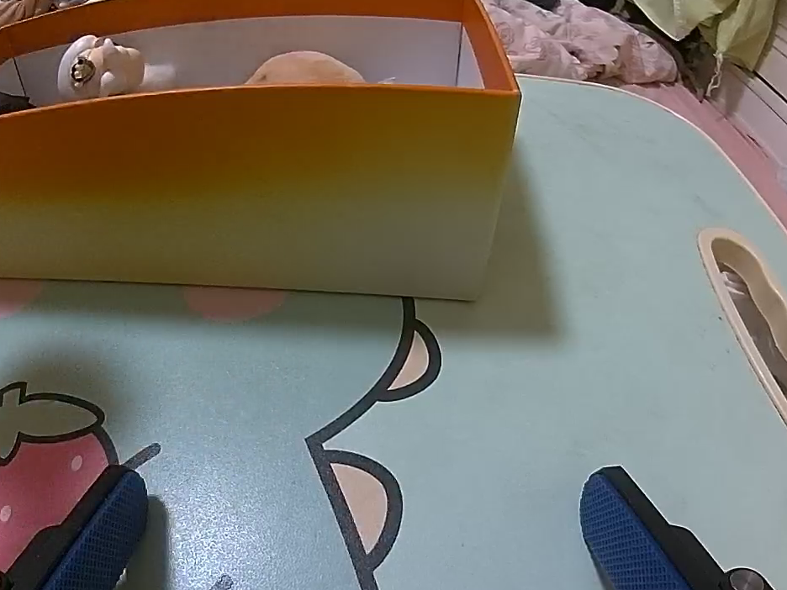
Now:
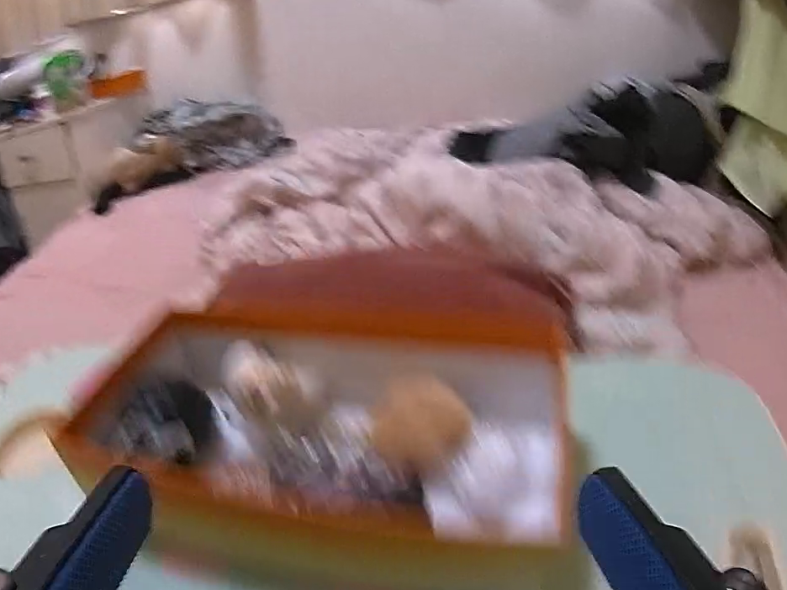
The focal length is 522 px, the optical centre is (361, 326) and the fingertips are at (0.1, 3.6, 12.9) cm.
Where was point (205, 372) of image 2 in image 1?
[39, 87]
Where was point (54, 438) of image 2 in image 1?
out of view
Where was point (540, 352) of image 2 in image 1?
[447, 11]
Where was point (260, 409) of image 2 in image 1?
[90, 79]
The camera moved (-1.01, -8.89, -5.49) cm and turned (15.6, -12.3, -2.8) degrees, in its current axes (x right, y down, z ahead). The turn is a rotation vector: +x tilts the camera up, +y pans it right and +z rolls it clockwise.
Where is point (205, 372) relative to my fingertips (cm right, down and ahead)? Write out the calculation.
In image 1: (39, 87)
Lens distortion: too large to triangulate
Depth ≈ 32.7 cm
Right of the camera ≈ -10.1 cm
Down from the camera ≈ 3.0 cm
From the fingertips = (right, down, depth) - fingertips = (-10.1, 3.0, 32.7) - (0.1, 3.6, 12.9) = (-10.2, -0.6, 19.8) cm
Would closing now pinch that exact spot? no
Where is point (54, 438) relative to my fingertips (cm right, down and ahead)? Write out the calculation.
In image 1: out of view, so can't triangulate
Depth ≈ 22.6 cm
Right of the camera ≈ -15.5 cm
Down from the camera ≈ 5.7 cm
From the fingertips = (right, down, depth) - fingertips = (-15.5, 5.7, 22.6) - (0.1, 3.6, 12.9) = (-15.6, 2.1, 9.7) cm
Would closing now pinch that exact spot? no
